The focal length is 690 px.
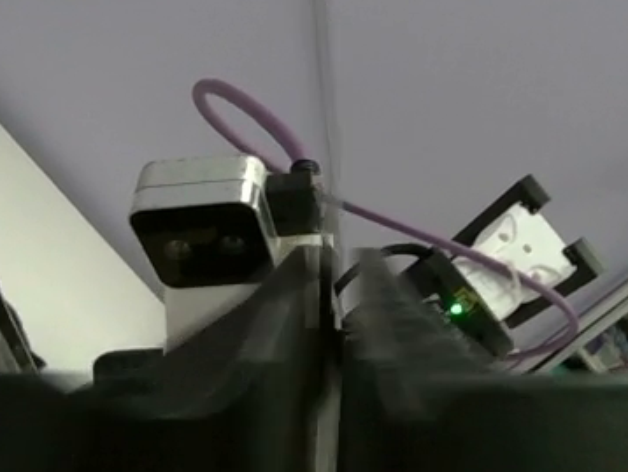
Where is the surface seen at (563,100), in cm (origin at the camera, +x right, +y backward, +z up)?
(32.2, -85.5, 17.4)

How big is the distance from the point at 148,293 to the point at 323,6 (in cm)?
41.7

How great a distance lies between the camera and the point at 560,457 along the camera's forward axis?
0.103 ft

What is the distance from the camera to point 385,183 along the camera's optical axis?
88.3 cm

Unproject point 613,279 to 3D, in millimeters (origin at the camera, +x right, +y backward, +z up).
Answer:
(409, -919, -60)

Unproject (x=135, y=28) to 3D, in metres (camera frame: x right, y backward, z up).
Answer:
(-0.215, -0.827, 0.251)

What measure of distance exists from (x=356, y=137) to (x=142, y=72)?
0.275 meters

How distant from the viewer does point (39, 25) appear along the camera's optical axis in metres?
0.826

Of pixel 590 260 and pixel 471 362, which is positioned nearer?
pixel 471 362

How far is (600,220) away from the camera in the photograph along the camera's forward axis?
0.904 meters

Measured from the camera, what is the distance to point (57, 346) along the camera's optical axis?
654 mm

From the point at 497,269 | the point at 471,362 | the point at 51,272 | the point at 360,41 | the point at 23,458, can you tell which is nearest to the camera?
the point at 23,458

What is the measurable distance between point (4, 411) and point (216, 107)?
2.761 feet

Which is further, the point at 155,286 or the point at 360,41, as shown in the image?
the point at 155,286

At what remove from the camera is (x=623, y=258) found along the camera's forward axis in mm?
922

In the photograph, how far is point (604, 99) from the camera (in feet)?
2.806

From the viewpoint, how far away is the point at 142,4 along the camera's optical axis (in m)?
0.819

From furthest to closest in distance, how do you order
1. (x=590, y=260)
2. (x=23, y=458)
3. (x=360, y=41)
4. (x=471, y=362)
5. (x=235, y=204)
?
(x=360, y=41)
(x=590, y=260)
(x=235, y=204)
(x=471, y=362)
(x=23, y=458)

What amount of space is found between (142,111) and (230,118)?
0.108m

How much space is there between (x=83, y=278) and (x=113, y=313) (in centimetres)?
5.0

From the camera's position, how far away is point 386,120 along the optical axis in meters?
0.859

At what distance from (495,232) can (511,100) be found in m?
0.428

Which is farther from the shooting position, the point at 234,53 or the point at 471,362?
the point at 234,53
